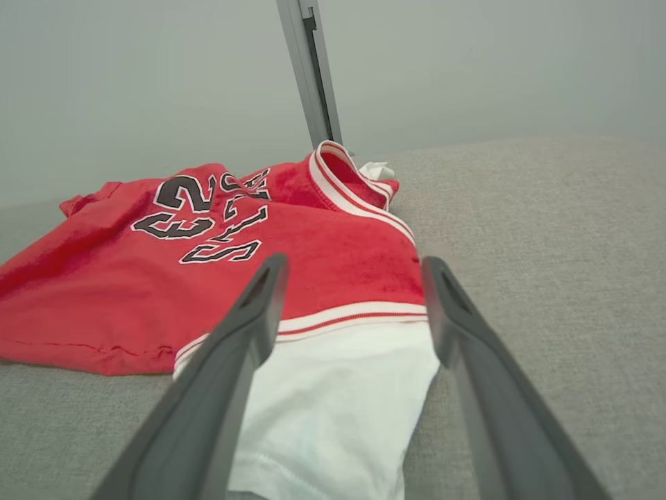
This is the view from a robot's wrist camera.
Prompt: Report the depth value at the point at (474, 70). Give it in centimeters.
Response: 58.1 centimeters

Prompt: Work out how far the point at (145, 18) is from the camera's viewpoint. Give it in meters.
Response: 0.600 meters

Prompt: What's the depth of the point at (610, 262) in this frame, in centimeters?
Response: 21.5 centimeters

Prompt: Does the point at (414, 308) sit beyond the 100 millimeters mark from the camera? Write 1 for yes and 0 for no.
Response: 1

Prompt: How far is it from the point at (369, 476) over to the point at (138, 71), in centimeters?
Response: 78.0 centimeters

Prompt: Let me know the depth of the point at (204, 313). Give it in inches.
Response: 9.0 inches

